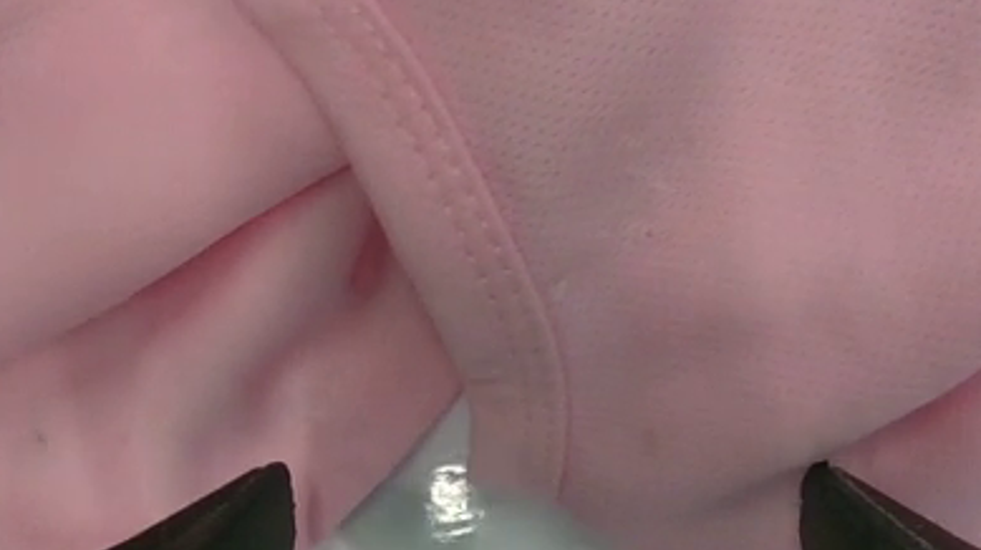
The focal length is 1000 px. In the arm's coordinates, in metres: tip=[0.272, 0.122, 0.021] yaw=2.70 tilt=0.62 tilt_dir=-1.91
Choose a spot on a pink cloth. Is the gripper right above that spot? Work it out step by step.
Pink cloth: at (752, 117)
Where the gripper would land: (542, 493)
Offset right in the image ≈ 0.026 m
Offset up in the image ≈ 0.054 m
Image right, in the arm's axes = (cos(yaw), sin(yaw)) = (cos(2.70), sin(2.70)) = (-0.904, 0.427)
Image up, in the arm's axes = (-sin(yaw), cos(yaw)) = (-0.427, -0.904)
Move = offset right × image right + offset up × image up = 0.026 × (-0.904, 0.427) + 0.054 × (-0.427, -0.904) = (-0.047, -0.038) m
New position = tip + move = (0.272, 0.122) + (-0.047, -0.038) = (0.225, 0.084) m
Length of the move = √((-0.047)² + (-0.038)²) = 0.060 m
Lined up (within 0.02 m)? 0.060 ≥ 0.02, so no
